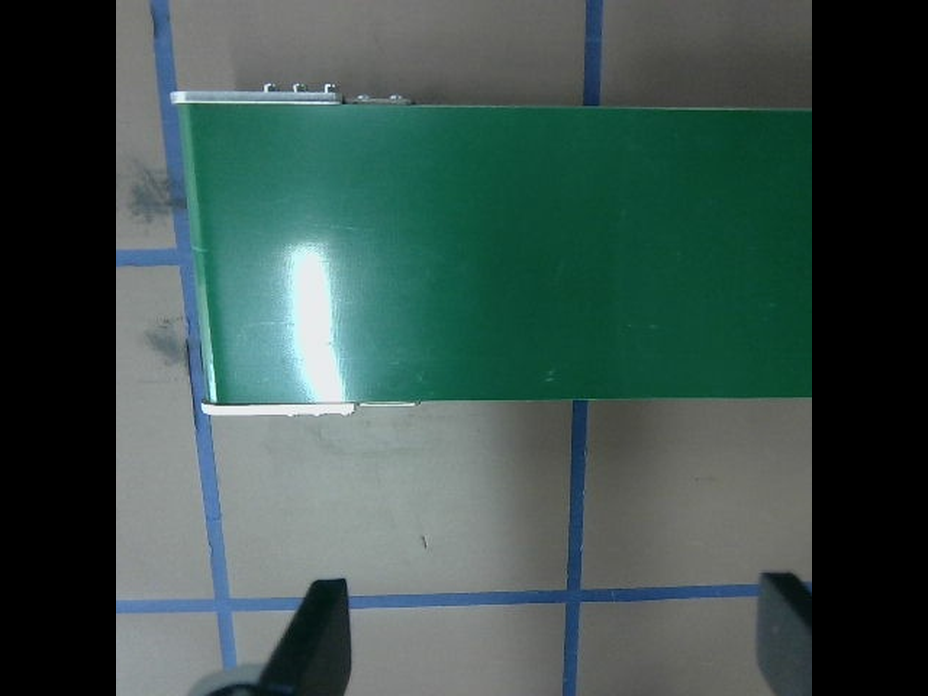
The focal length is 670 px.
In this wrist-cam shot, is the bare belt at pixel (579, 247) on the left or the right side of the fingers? Right.
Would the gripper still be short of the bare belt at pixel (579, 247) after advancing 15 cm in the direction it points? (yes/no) Yes.
